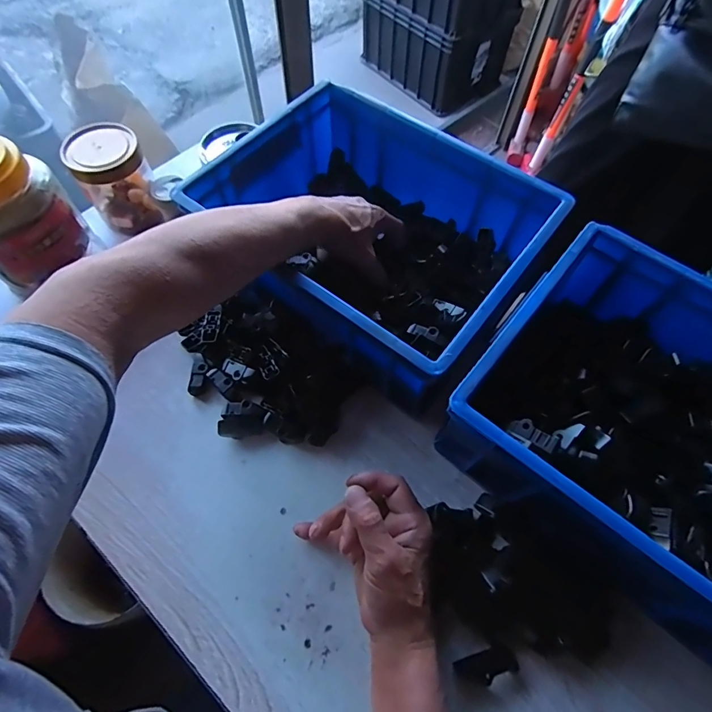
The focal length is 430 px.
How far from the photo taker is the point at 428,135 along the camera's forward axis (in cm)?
49.7

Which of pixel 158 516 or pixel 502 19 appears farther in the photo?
pixel 502 19

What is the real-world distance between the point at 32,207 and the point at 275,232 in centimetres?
27.7

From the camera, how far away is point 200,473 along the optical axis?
1.452 ft

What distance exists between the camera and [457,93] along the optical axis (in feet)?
6.17

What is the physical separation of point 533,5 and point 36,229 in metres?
2.21

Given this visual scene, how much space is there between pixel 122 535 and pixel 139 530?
1.5cm

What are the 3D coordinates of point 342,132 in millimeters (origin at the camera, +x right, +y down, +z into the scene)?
(-18, -299, 574)

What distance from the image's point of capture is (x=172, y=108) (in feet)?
6.22

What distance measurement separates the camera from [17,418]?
0.694 ft

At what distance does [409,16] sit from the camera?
176.6 centimetres

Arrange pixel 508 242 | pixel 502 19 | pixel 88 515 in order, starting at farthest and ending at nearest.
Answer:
1. pixel 502 19
2. pixel 508 242
3. pixel 88 515

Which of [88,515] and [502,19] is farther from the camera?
[502,19]

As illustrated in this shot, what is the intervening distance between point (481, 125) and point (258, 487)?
1.98 metres

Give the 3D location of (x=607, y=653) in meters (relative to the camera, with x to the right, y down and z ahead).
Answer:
(0.216, 0.255, 0.368)

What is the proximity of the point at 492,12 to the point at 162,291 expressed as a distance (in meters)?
1.98

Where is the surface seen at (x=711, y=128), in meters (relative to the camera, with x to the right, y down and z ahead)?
(0.576, -0.368, 0.695)

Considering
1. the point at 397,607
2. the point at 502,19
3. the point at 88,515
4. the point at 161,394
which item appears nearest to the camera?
the point at 397,607

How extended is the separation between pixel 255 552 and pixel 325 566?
2.69 inches

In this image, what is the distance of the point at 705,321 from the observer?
0.42 meters

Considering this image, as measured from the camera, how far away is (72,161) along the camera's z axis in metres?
0.50

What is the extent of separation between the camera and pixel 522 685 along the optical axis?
14.32 inches

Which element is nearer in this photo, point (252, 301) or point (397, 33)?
point (252, 301)
